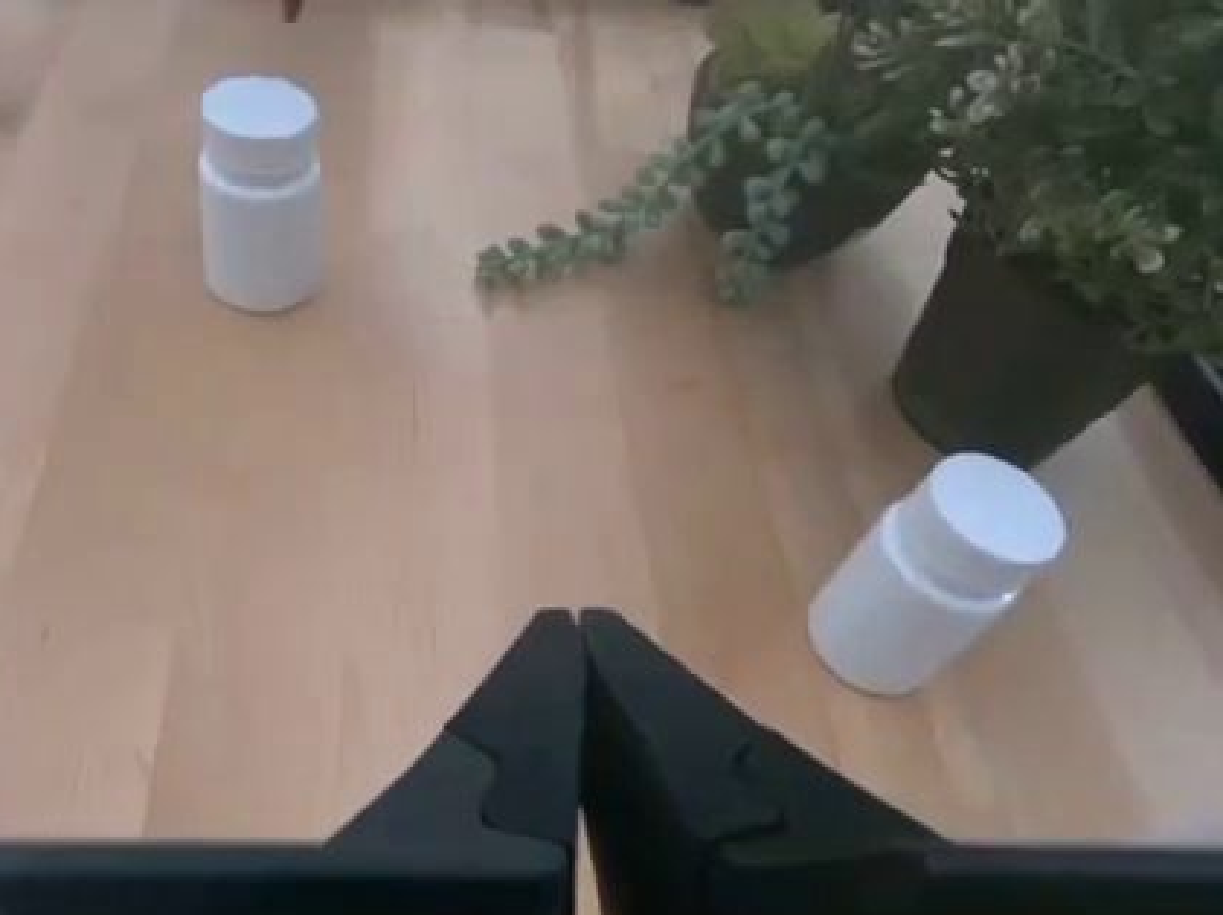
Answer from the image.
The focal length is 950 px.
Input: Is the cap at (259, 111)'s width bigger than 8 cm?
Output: no
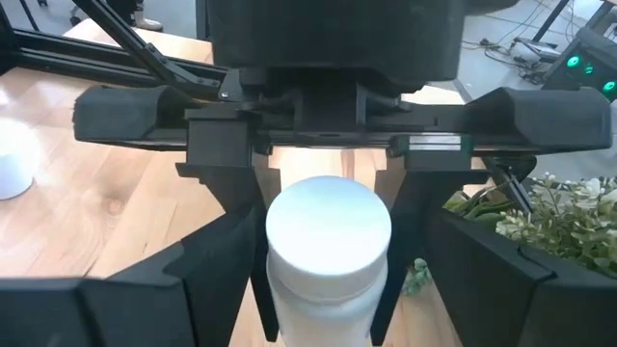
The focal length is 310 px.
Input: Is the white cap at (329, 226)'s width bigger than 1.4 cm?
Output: yes
